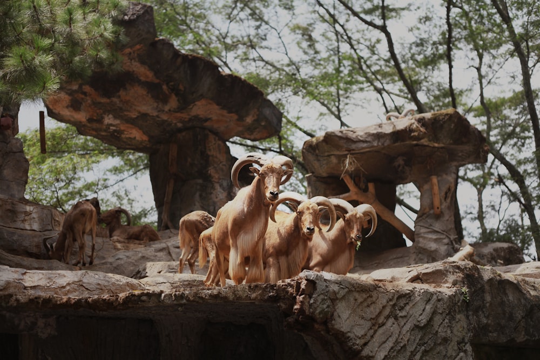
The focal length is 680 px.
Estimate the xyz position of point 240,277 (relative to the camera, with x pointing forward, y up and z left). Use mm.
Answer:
(7258, -1032, 318)

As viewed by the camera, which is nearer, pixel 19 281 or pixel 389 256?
pixel 19 281

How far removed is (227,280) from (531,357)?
14.2ft

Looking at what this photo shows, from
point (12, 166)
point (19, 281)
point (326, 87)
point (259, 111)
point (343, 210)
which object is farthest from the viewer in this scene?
point (326, 87)

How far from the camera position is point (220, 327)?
687 centimetres

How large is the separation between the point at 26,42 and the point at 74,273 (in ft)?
13.0

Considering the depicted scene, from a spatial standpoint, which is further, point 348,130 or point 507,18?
point 507,18

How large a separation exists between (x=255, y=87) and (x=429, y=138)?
17.1 ft

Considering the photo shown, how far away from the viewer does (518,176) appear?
19094 mm

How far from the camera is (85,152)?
73.8 ft

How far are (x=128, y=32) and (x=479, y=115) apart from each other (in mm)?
12577

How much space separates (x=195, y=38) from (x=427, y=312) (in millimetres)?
18272

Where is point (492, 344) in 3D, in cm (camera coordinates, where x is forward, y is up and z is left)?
(782, -189, -254)

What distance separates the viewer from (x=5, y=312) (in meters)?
6.90

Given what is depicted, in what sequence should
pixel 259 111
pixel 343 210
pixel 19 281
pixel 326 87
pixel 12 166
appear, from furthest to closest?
pixel 326 87 > pixel 259 111 > pixel 12 166 > pixel 343 210 > pixel 19 281

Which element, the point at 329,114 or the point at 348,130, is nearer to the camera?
the point at 348,130

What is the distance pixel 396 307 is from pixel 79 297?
10.4 feet

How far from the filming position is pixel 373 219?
9805mm

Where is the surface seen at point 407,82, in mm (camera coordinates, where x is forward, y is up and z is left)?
(19547, 2779, -3945)

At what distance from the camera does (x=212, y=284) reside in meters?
8.70

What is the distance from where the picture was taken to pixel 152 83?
53.3 feet

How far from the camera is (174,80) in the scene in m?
16.2

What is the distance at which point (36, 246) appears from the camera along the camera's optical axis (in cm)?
1318
